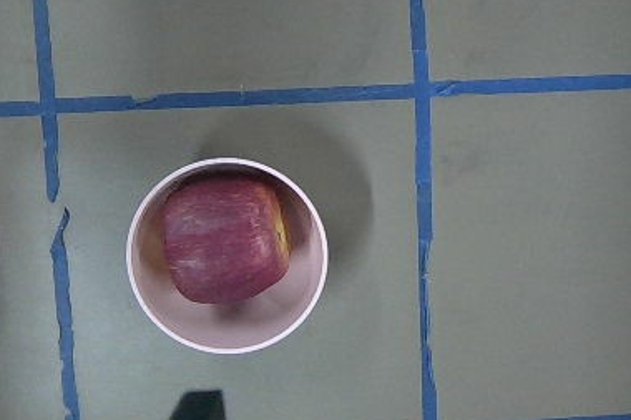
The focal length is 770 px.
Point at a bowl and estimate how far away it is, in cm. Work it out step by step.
Pixel: (241, 327)
Edge pixels: (127, 255), (327, 255)
Size in pixels = 327 - 127 = 200 px
True size: about 12.0 cm
Distance = focal length * true size / size in pixels = 770 * 12.0 / 200 = 46.2 cm
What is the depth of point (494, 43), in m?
0.51
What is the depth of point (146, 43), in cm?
50.0
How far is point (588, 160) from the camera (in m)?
0.52
